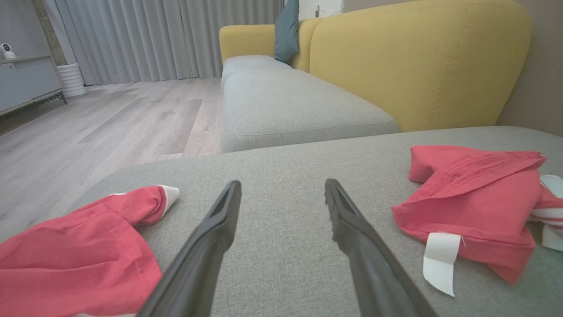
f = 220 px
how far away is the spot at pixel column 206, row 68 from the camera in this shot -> 11.1ft
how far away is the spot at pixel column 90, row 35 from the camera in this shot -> 9.3ft
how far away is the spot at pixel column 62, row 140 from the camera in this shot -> 4.6ft
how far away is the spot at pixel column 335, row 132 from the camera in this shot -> 2.1ft
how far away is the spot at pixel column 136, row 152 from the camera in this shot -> 4.0ft
